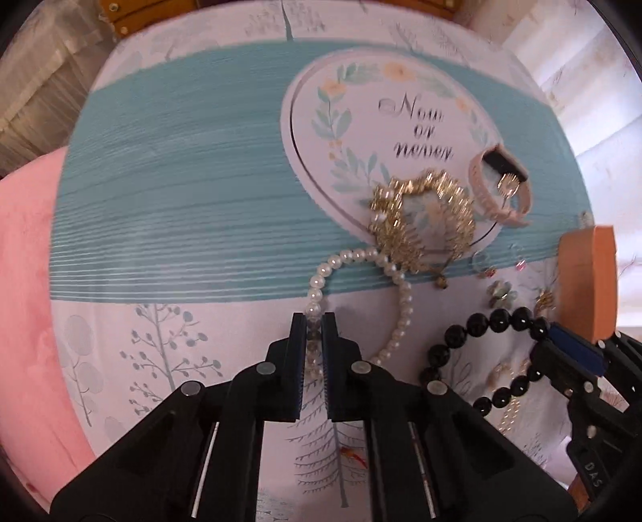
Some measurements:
[request] Is the spot at (146, 323) or the spot at (415, 414) the nearer one?
[reply] The spot at (415, 414).
[request] what is distance of the spot at (380, 294) to the camera
In centimetres, please. No need to be exact.
[reply] 13 centimeters.
[request] I'd like the distance from the camera to the spot at (262, 262). In centimetres, please. No need to be exact.
[reply] 13 centimeters.
[request] Give me the depth of the spot at (286, 445). In centimetres, please. No need to be exact.
[reply] 12 centimeters.
[request] Let me know the depth of the spot at (172, 244). In centimetres, please. No need to be exact.
[reply] 13 centimeters.
[request] What's the distance to the spot at (114, 225) from the camera position in centimetres? No need to be exact.
[reply] 13 centimeters.
[request] How much is the distance from the spot at (114, 225) to the spot at (415, 414) in centimetres? No need to be exact.
[reply] 19 centimeters.
[request] Give me the direct distance from the spot at (146, 323) to the spot at (286, 445). In centimetres, please. No need to be exact.
[reply] 11 centimeters.
